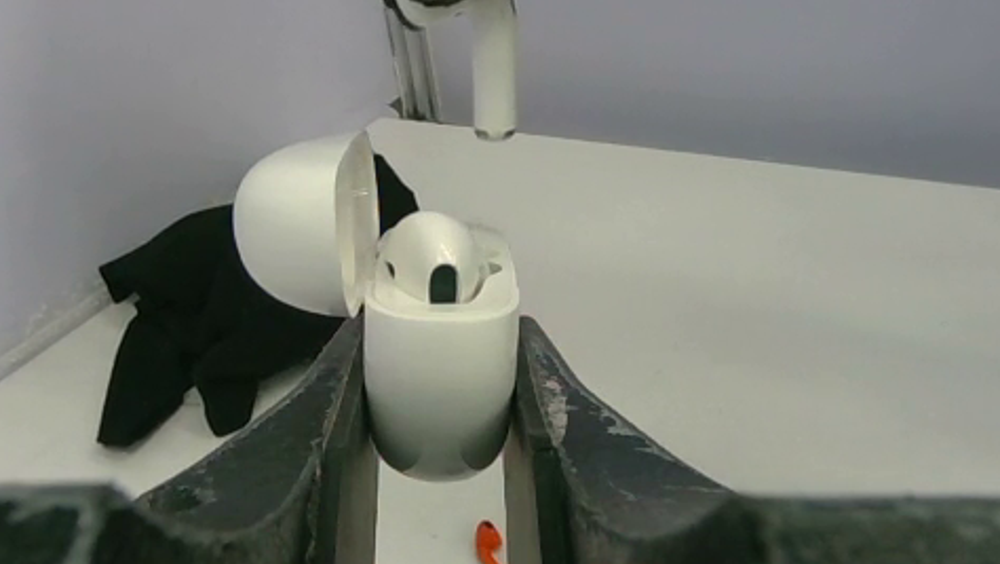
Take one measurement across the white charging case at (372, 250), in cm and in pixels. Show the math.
Actual size ≈ 4.7 cm
Opposite edges: (295, 143), (505, 435)
Size in pixels = √((505 - 295)² + (435 - 143)²) = 360 px
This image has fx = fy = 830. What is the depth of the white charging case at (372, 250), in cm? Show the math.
Distance from the camera = focal length × actual size / size in pixels = 830 × 4.7 / 360 = 10.8 cm
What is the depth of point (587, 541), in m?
0.063
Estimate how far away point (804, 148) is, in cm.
78.6
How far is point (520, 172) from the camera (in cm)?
78.9
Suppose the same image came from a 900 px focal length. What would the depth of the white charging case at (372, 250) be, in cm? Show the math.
Distance from the camera = focal length × actual size / size in pixels = 900 × 4.7 / 360 = 11.8 cm
